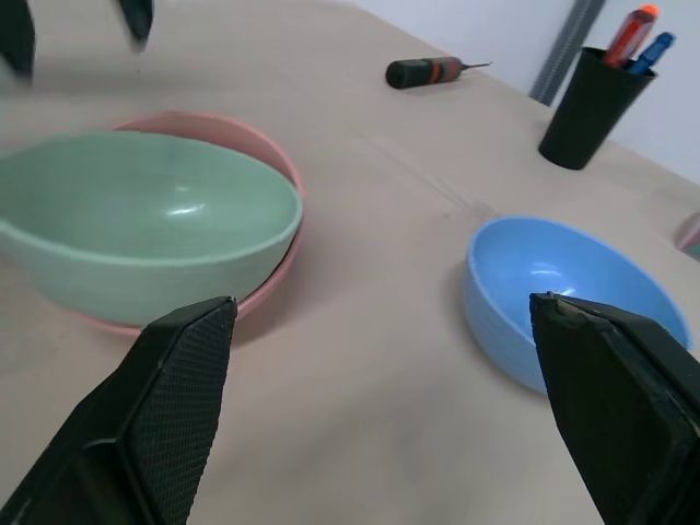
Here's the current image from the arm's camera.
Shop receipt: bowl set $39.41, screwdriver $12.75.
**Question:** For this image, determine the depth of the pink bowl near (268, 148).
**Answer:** approx. 11.0 inches

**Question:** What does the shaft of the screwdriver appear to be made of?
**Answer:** Metal

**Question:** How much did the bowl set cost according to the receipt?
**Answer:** $39.41

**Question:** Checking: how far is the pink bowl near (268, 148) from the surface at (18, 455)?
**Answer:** approx. 8.0 inches

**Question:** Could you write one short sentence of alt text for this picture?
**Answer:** A robot gripper hovers over a table with green, pink and blue bowls, a screwdriver and a cup of pens.

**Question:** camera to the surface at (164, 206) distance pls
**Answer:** approx. 10.7 inches

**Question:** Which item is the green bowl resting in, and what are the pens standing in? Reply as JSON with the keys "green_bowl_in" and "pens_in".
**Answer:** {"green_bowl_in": "pink bowl", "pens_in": "black cup"}

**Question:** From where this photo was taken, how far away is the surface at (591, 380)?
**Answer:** approx. 2.9 inches

